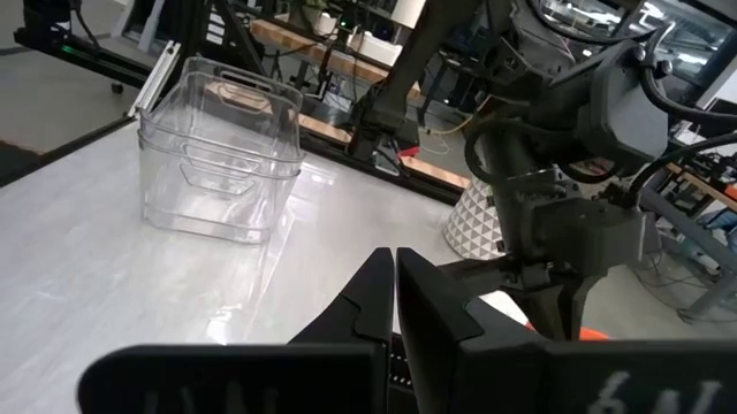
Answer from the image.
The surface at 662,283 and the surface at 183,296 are 3.87 meters apart.
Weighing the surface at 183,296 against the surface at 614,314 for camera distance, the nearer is the surface at 183,296.
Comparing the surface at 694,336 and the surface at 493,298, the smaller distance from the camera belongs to the surface at 493,298.
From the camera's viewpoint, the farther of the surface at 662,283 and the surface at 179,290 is the surface at 662,283.
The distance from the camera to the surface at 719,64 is 4.37 meters.
